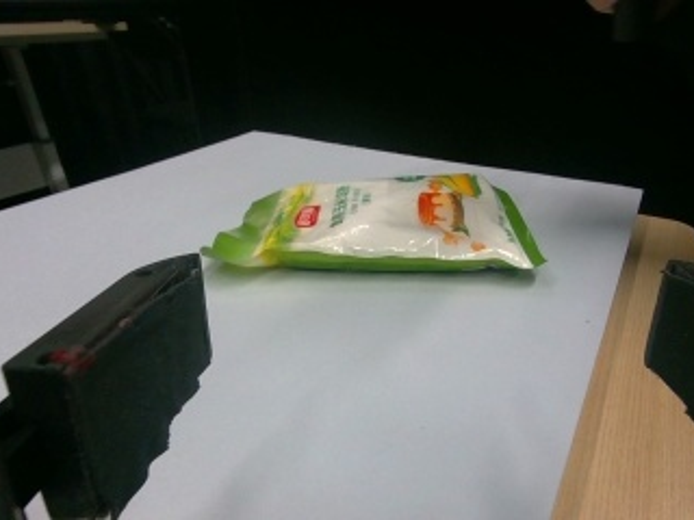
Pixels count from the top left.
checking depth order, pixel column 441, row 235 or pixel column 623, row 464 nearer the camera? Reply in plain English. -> Looks like pixel column 623, row 464.
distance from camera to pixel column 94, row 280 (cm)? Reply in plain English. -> Approximately 33.5 cm.
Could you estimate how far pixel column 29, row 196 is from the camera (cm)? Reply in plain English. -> Somewhere near 171.4 cm.
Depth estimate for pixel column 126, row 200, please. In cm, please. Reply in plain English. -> That's 46.7 cm.
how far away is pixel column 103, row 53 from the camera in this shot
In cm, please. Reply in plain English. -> About 203.8 cm.
